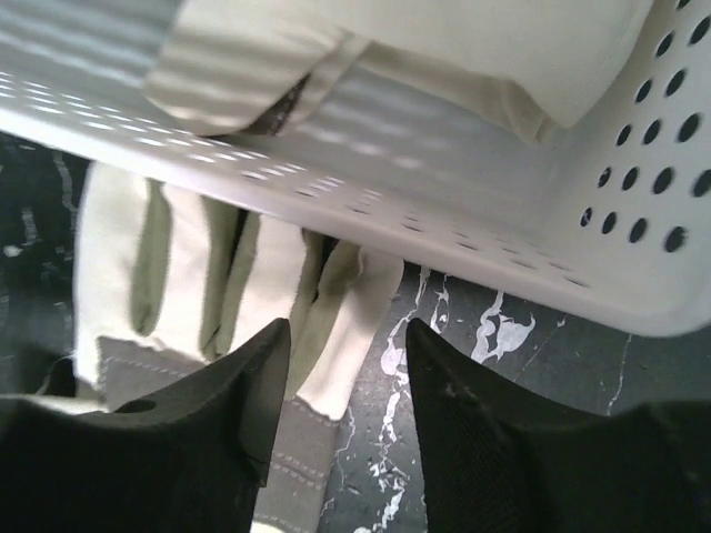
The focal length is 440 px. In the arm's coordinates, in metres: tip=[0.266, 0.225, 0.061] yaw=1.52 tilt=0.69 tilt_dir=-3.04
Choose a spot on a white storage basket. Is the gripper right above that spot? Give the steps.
White storage basket: pixel (589, 224)
Going straight down, the gripper lands at: (356, 310)
Offset right in the picture ≈ 0.082 m
Offset up in the picture ≈ 0.035 m
Picture right, in the arm's axes = (cos(yaw), sin(yaw)) = (cos(1.52), sin(1.52)) = (0.051, 0.999)
Picture up, in the arm's axes = (-sin(yaw), cos(yaw)) = (-0.999, 0.051)
Move = offset right × picture right + offset up × picture up = 0.082 × (0.051, 0.999) + 0.035 × (-0.999, 0.051) = (-0.031, 0.084) m
Goal = tip + move = (0.266, 0.225) + (-0.031, 0.084) = (0.235, 0.309) m
Length of the move = √((-0.031)² + 0.084²) = 0.090 m
Lined up (within 0.02 m)? 0.090 ≥ 0.02, so no
